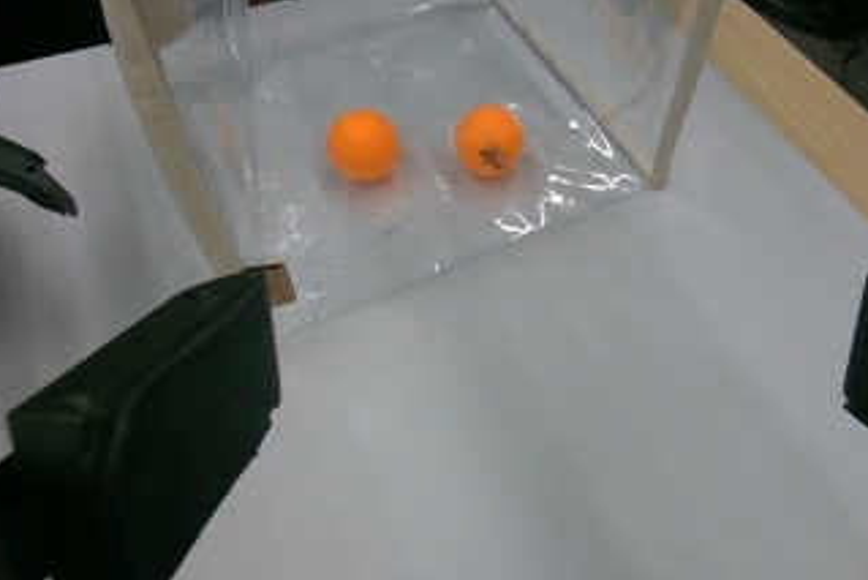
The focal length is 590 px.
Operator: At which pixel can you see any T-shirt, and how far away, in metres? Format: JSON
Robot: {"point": null, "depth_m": null}
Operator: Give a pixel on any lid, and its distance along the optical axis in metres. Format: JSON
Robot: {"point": null, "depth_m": null}
